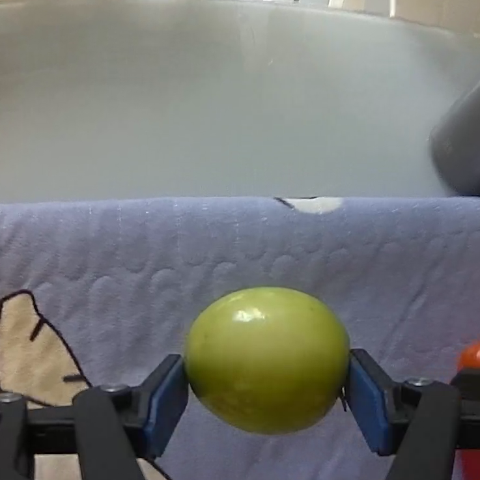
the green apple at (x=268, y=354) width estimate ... 4.8 cm
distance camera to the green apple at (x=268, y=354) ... 13.2 cm
